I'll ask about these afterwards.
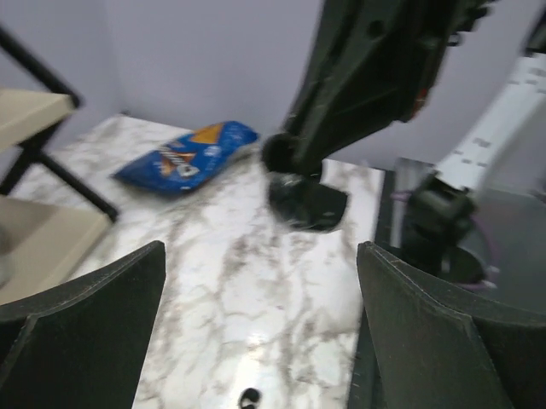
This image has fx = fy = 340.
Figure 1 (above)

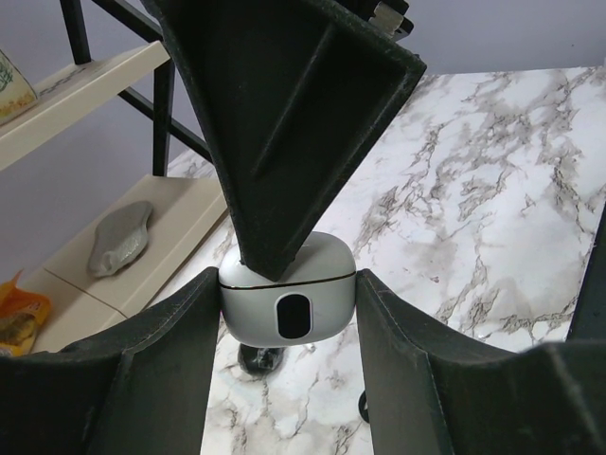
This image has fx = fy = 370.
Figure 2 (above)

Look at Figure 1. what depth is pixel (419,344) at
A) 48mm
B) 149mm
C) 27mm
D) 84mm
D
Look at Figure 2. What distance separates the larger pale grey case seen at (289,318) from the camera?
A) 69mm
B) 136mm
B
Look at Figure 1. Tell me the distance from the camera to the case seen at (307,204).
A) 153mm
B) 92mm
A
